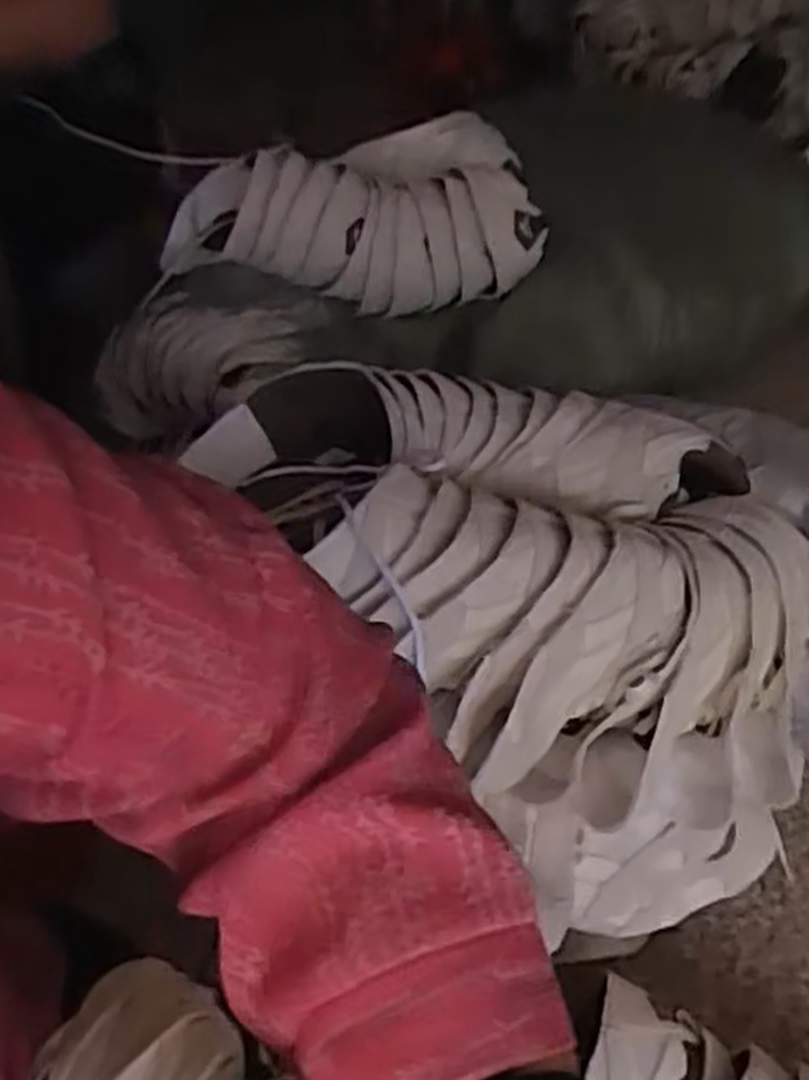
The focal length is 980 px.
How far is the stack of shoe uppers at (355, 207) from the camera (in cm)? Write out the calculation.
Edge pixels: (160, 265), (530, 194)
Physical size ≈ 36.6 cm
Size in pixels = √((530 - 160)² + (265 - 194)²) = 377 px
Distance from the camera = focal length · physical size / size in pixels = 980 · 36.6 / 377 = 95.1 cm
